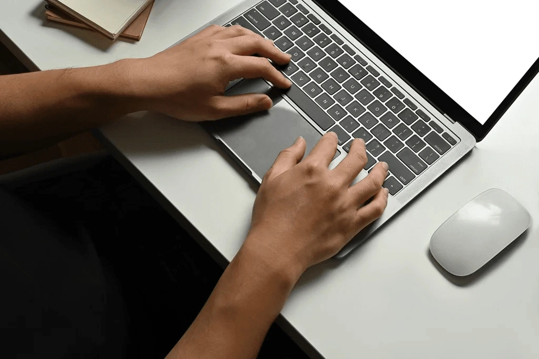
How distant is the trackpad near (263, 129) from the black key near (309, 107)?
5.9 cm.
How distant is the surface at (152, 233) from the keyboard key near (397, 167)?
35.5 cm.
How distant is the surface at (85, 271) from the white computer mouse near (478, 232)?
44.4 cm.
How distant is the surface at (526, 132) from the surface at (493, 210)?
13.5 cm.
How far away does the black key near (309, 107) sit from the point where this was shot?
82.9 cm.
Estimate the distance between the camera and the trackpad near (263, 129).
82.2 cm.
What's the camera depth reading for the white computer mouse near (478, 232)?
76.8 cm.
